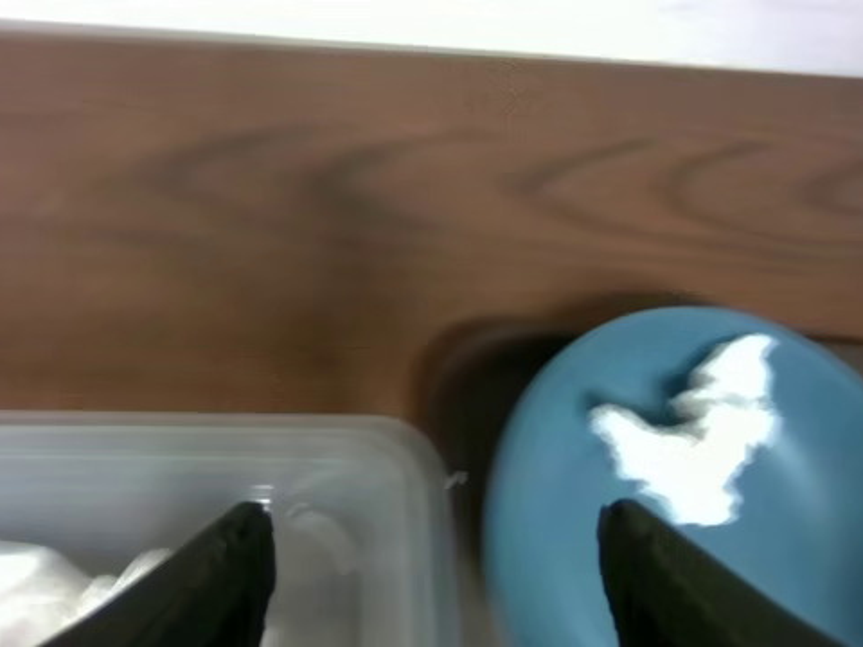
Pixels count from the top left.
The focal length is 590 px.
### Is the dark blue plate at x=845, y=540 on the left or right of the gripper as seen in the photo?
Right

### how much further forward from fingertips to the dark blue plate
11.8 cm

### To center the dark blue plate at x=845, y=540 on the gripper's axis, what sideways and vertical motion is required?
Right by 18.4 cm / down by 12.6 cm

